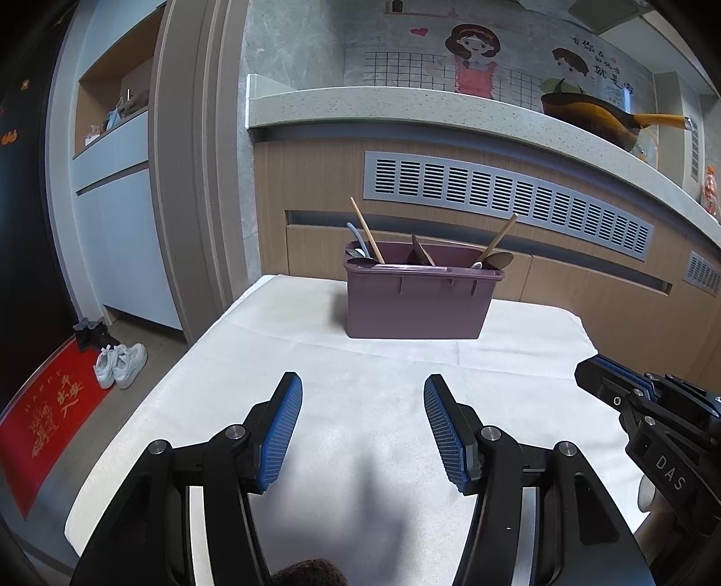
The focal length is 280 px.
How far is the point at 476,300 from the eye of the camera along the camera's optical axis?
32.8 centimetres

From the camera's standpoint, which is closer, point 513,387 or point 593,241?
point 513,387

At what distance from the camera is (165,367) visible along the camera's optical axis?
921 mm

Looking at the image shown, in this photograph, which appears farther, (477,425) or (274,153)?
(274,153)

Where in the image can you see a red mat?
(40, 419)

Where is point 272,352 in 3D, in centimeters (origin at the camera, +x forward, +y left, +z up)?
(32.3, 10.8, -5.8)

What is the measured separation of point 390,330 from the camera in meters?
0.350

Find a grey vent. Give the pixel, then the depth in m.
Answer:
(504, 198), 0.379 m

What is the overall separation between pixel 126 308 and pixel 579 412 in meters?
1.633

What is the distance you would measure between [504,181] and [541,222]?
0.097 meters

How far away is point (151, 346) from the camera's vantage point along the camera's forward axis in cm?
100.9

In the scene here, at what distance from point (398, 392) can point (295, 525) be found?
0.557 feet

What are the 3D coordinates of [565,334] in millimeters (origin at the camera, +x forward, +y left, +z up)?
(373, -342, -50)

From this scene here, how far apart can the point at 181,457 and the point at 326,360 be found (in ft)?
0.837

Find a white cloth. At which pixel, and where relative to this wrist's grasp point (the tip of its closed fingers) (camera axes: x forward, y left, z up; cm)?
(360, 405), offset (13.3, 0.1, -6.6)

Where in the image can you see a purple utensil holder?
(421, 299)

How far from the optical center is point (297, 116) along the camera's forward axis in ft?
1.168

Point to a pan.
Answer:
[594,120]

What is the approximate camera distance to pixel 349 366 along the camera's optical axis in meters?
0.312

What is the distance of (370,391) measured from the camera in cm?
28.0

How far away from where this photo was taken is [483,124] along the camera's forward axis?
311 mm

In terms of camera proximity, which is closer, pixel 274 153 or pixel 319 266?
pixel 274 153
